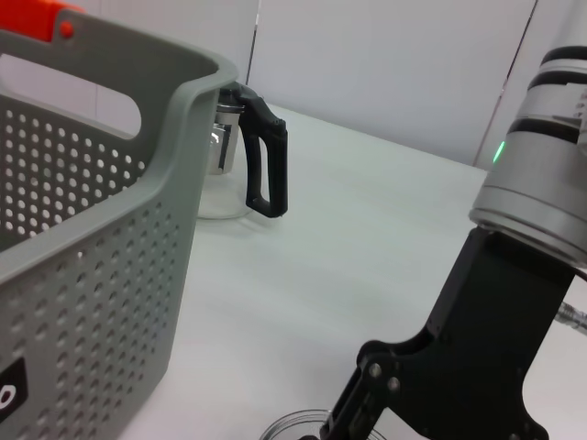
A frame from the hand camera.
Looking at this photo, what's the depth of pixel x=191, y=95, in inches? Pixel x=191, y=95 sits about 8.9 in away.
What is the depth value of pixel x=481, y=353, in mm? Pixel x=481, y=353 sits about 221 mm away.
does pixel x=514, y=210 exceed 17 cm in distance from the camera yes
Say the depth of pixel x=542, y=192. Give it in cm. Roughly 21.3 cm from the viewpoint.
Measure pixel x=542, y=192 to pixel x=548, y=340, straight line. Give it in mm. approx 303 mm
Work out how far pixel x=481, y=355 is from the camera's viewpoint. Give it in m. It's 0.221 m away.
